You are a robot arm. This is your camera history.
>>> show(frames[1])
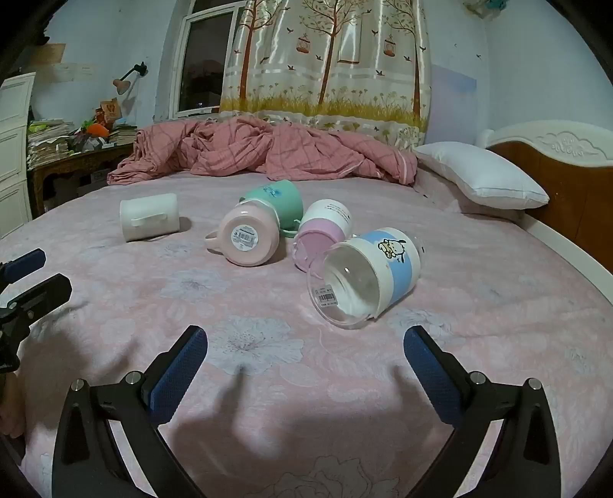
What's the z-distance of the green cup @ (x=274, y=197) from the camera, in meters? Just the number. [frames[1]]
0.379

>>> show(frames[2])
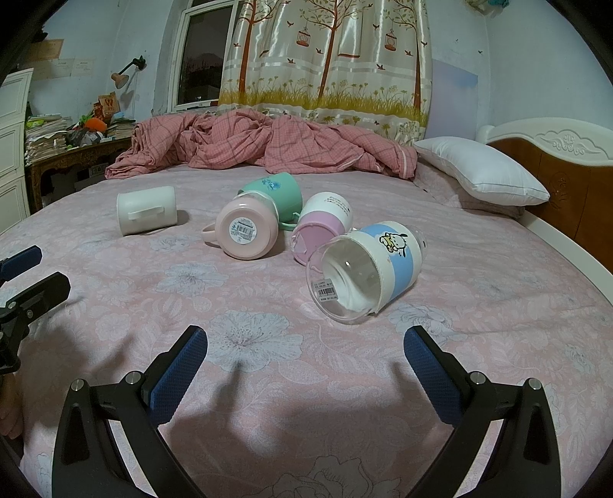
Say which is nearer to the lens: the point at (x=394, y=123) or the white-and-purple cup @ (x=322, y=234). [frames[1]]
white-and-purple cup @ (x=322, y=234)

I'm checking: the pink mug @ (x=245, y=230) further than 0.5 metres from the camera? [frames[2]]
Nope.

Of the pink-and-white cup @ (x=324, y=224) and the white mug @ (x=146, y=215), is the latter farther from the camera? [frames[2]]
Yep.

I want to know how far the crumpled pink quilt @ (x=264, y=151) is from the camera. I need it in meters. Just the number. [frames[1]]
0.983

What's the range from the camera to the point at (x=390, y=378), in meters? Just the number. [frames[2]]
0.145

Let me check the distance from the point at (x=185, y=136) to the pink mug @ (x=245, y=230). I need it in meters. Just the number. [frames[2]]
0.997

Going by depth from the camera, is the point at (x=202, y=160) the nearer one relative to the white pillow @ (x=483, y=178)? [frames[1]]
Nope.

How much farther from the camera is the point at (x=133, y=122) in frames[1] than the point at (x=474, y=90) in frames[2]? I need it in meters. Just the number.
0.325

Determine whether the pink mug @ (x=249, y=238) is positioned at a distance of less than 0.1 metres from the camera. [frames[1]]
Nope.

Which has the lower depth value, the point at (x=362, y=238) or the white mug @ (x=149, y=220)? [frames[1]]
point at (x=362, y=238)

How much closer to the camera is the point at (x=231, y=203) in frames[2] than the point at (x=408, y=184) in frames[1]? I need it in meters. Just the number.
0.768

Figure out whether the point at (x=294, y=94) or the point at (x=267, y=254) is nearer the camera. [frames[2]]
point at (x=267, y=254)

